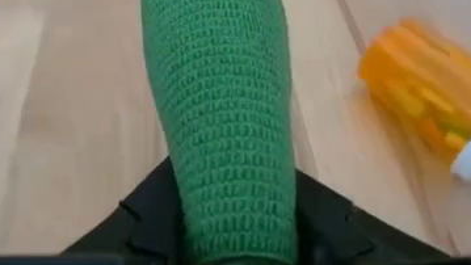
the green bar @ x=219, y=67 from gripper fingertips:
3.5cm
